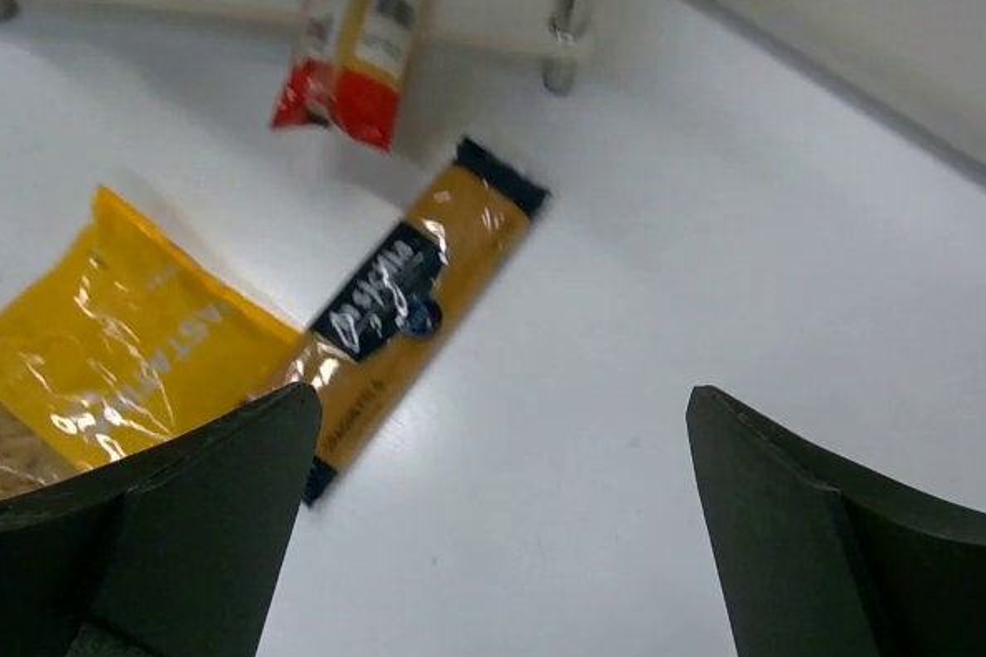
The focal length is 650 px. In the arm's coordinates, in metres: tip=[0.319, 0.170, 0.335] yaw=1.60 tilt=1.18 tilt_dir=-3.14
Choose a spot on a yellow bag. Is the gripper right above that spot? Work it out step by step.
Yellow bag: at (130, 345)
Spot straight below the gripper: (490, 483)
Offset right in the picture ≈ -0.233 m
Offset up in the picture ≈ 0.079 m
Picture right, in the arm's axes = (cos(yaw), sin(yaw)) = (cos(1.60), sin(1.60)) = (-0.029, 1.000)
Picture up, in the arm's axes = (-sin(yaw), cos(yaw)) = (-1.000, -0.029)
Move = offset right * picture right + offset up * picture up = -0.233 * (-0.029, 1.000) + 0.079 * (-1.000, -0.029) = (-0.072, -0.235) m
Target = tip + move = (0.319, 0.170) + (-0.072, -0.235) = (0.247, -0.065) m
Distance to move = sqrt((-0.072)^2 + (-0.235)^2) = 0.246 m
Lined up (within 0.02 m)? 0.246 >= 0.02, so no
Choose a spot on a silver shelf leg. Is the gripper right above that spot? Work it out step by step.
Silver shelf leg: at (571, 17)
Spot straight below the gripper: (490, 483)
Offset right in the picture ≈ 0.049 m
Offset up in the picture ≈ 0.307 m
Picture right, in the arm's axes = (cos(yaw), sin(yaw)) = (cos(1.60), sin(1.60)) = (-0.029, 1.000)
Picture up, in the arm's axes = (-sin(yaw), cos(yaw)) = (-1.000, -0.029)
Move = offset right * picture right + offset up * picture up = 0.049 * (-0.029, 1.000) + 0.307 * (-1.000, -0.029) = (-0.308, 0.040) m
Target = tip + move = (0.319, 0.170) + (-0.308, 0.040) = (0.011, 0.210) m
Distance to move = sqrt((-0.308)^2 + 0.040^2) = 0.311 m
Lined up (within 0.02 m)? 0.311 >= 0.02, so no
